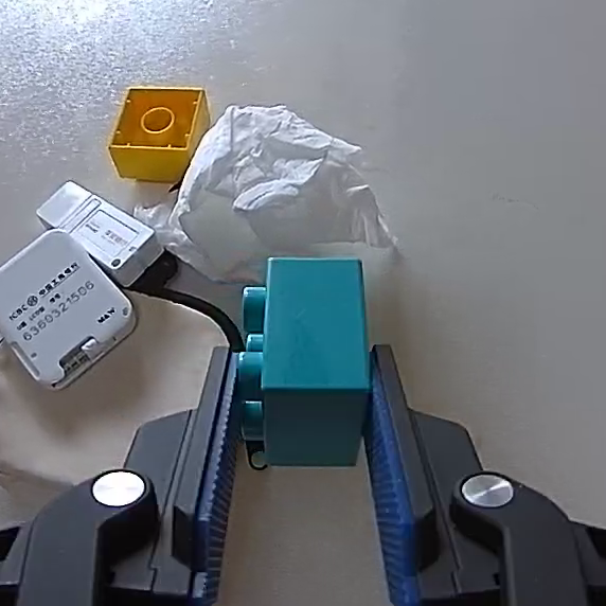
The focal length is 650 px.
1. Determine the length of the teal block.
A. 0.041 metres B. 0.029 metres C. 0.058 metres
A
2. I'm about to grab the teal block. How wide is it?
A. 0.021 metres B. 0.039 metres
A
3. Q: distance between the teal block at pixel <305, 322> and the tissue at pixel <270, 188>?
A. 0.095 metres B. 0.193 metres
A
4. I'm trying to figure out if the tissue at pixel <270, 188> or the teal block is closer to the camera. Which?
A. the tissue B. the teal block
B
